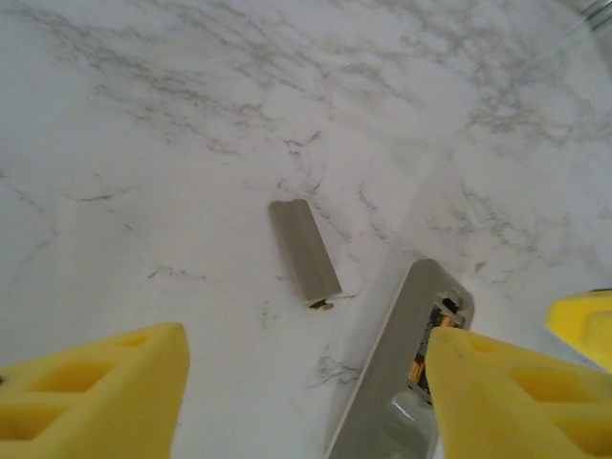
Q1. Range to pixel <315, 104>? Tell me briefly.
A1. Depth: 23.8 centimetres.

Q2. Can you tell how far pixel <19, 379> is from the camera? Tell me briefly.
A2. About 6.5 centimetres from the camera.

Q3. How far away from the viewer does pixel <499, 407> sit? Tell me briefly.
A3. It's about 5.9 centimetres away.

